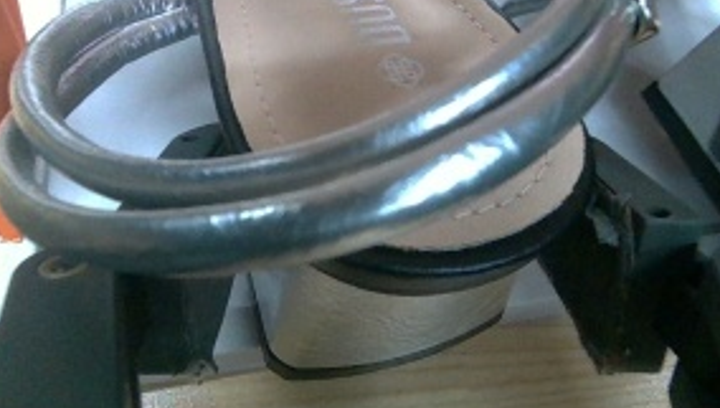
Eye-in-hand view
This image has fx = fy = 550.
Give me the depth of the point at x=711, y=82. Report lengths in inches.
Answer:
5 inches.
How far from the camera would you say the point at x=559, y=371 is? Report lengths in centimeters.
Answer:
13 centimeters.
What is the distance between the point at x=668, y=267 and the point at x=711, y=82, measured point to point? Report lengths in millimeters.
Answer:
81 millimeters.
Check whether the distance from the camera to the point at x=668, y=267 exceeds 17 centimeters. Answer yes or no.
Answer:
No.
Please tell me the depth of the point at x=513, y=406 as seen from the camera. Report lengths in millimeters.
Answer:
122 millimeters.
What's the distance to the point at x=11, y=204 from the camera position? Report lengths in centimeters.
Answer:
7 centimeters.
